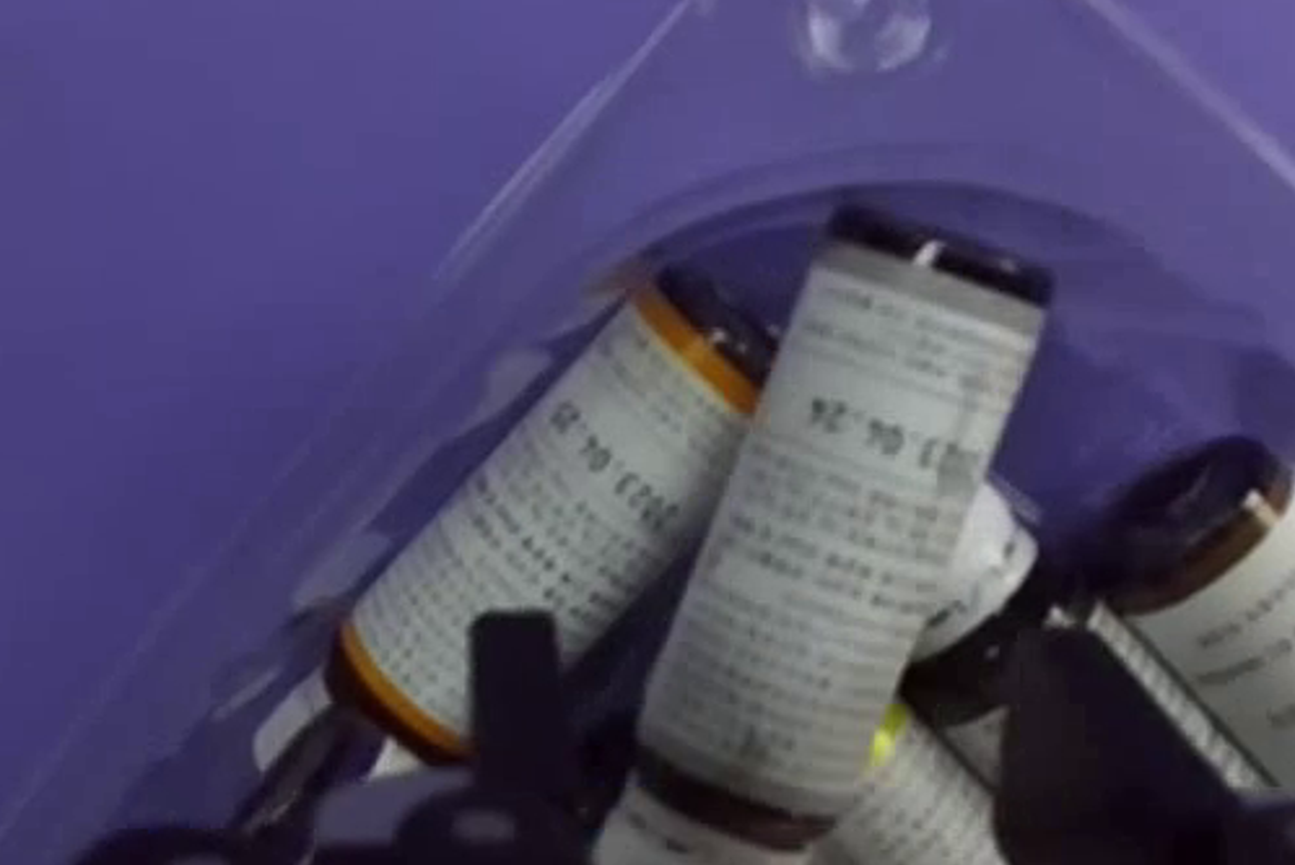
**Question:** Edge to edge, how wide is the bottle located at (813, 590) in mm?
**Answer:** 24 millimeters

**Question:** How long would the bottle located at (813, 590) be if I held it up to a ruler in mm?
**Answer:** 66 millimeters

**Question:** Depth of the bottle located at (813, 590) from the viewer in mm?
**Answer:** 191 millimeters

